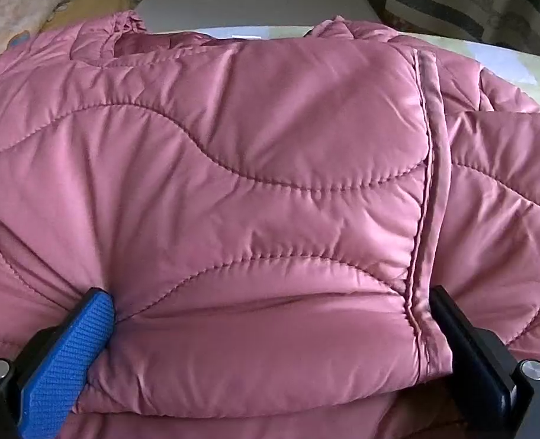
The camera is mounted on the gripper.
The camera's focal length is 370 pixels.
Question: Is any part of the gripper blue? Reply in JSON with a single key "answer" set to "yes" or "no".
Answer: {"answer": "yes"}

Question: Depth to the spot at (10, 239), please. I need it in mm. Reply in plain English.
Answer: The spot at (10, 239) appears at a camera distance of 105 mm.

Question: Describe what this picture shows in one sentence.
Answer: A close-up of shiny pink quilted fabric with wavy stitching, with two gripper fingers reaching in from the lower corners.

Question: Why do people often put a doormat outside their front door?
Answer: So that people can wipe dirt off their shoes before going inside.

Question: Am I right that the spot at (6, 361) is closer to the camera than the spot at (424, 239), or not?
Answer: yes

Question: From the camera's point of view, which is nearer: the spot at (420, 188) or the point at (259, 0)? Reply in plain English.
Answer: Of the two, the spot at (420, 188) and the point at (259, 0), the one nearest the camera is the spot at (420, 188).

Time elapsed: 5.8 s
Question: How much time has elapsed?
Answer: 5.8 s

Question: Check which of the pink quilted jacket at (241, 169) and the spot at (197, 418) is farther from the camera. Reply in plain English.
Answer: Depth comparison of the pink quilted jacket at (241, 169) and the spot at (197, 418): the farther is the pink quilted jacket at (241, 169).

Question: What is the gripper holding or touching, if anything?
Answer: Pink quilted fabric

